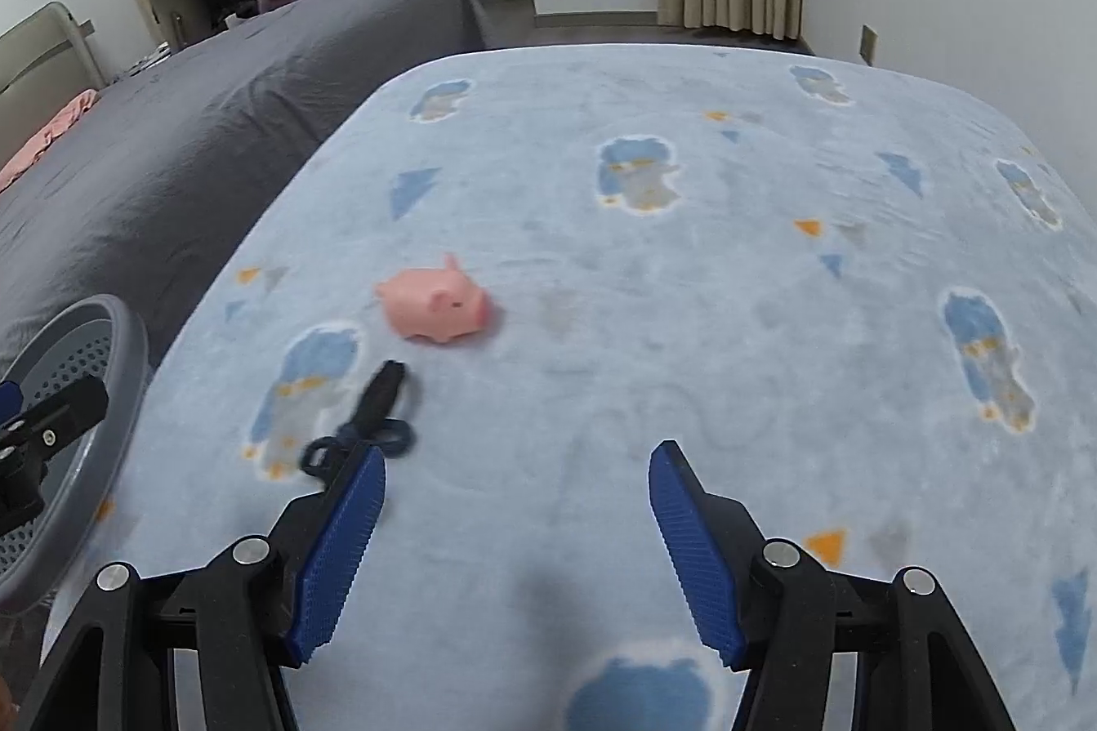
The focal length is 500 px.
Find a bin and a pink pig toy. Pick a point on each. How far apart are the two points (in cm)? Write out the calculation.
Bin: at (115, 366), depth ≈ 23.3 cm
Pink pig toy: at (435, 305), depth ≈ 21.3 cm
Gap in the image plane ≈ 21.2 cm
Depth gap = 23.3 - 21.3 = 2.0 cm
Straight-line distance = √(gap in the image plane² + depth gap²) = √(21.2² + 2.0²) = 21.3 cm
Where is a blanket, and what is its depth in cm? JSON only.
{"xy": [720, 268], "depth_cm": 23.0}
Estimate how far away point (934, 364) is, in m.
0.172
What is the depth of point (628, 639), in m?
0.138
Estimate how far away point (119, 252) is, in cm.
43.0
